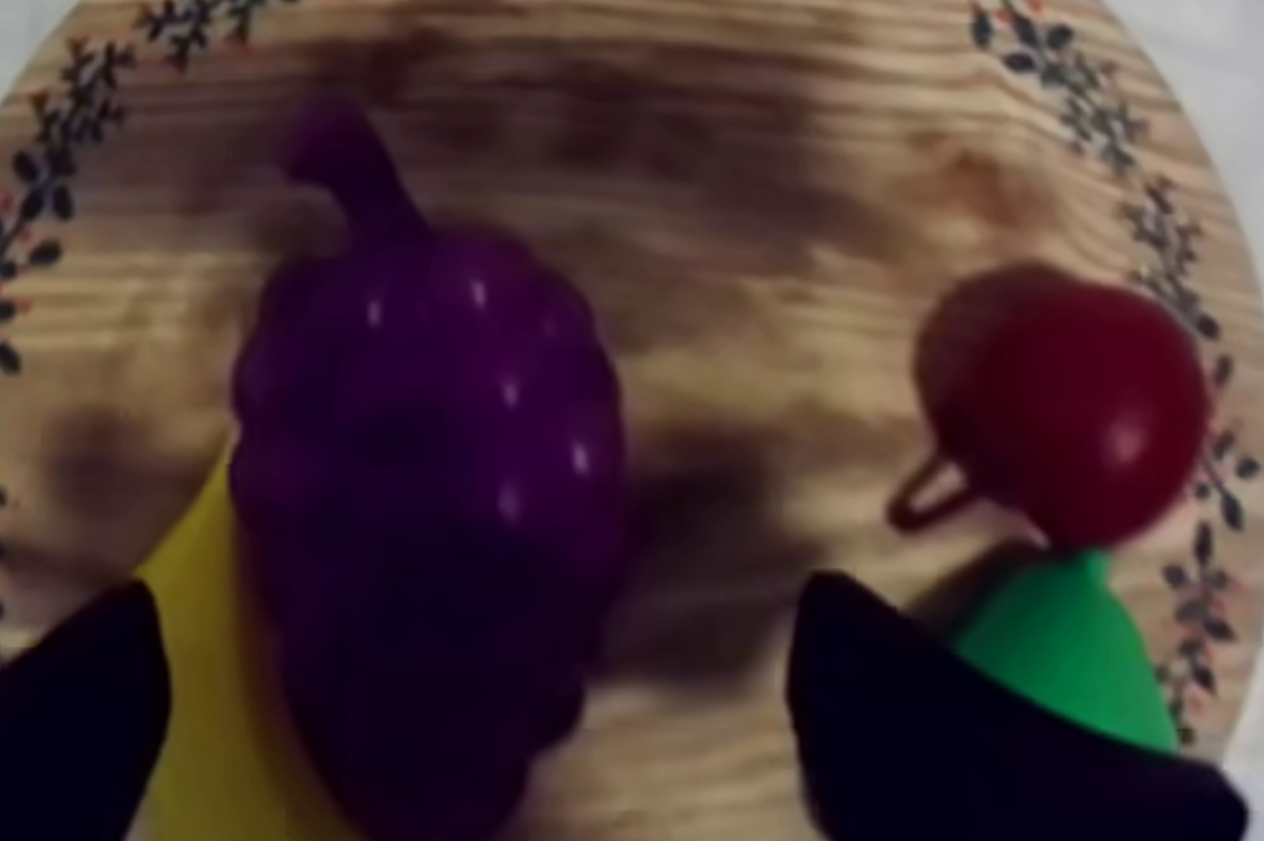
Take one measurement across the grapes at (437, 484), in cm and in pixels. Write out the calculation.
Physical size ≈ 6.0 cm
Edges: (230, 484), (623, 484)
Size in the image = 623 - 230 = 393 px
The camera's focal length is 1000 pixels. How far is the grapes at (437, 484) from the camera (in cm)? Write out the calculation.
Depth = focal length · physical size / size in the image = 1000 · 6.0 / 393 = 15.3 cm
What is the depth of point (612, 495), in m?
0.144
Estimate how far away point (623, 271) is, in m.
0.185
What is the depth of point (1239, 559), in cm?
17.4
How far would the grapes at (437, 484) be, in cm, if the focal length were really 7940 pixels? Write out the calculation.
Depth = focal length · physical size / size in the image = 7940 · 6.0 / 393 = 121.2 cm
